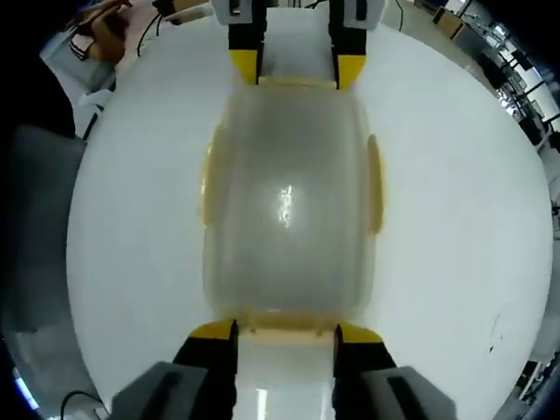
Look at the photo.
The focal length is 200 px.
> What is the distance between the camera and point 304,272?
0.115 m
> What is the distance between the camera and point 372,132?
0.135 m
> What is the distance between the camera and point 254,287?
0.114 m
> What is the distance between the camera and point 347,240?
0.119 m
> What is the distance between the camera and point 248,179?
0.127 m
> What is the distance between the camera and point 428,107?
0.143 m
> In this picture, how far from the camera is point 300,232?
0.119 m
